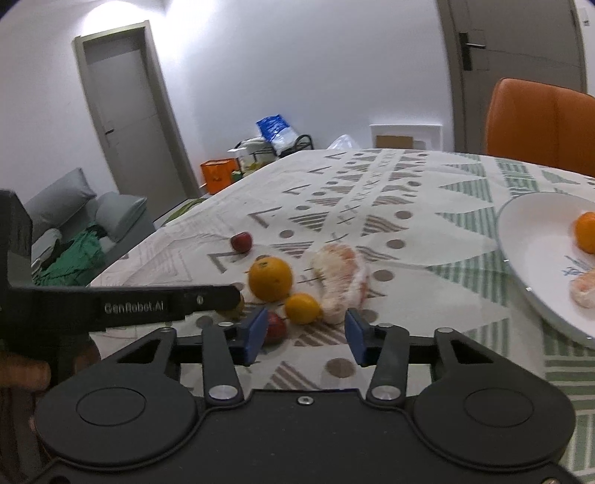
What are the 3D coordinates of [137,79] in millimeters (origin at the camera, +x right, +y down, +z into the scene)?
(-1620, -1608, 1960)

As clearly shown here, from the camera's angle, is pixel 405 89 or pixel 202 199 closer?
pixel 405 89

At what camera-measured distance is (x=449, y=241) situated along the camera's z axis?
242 mm

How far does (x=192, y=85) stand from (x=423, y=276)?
277.3 cm

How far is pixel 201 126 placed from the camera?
2.440 m

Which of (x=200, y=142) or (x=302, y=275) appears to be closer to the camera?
(x=302, y=275)

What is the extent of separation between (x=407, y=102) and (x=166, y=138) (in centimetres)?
225.8

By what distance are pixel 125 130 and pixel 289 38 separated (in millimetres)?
1672

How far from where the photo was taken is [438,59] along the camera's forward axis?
1172 mm

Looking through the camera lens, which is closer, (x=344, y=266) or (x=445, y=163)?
(x=344, y=266)

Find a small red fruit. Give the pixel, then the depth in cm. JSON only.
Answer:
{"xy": [276, 328], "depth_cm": 19.4}

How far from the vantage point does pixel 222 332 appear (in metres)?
0.088

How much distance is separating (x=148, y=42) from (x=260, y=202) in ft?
8.868

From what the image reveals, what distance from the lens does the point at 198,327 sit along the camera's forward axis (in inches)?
8.77

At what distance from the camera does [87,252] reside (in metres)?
1.277

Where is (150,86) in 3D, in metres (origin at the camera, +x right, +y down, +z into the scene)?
(-1.525, -1.568, 2.088)

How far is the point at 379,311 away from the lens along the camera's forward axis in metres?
0.200

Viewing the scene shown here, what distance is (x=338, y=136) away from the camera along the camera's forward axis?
5.971 feet
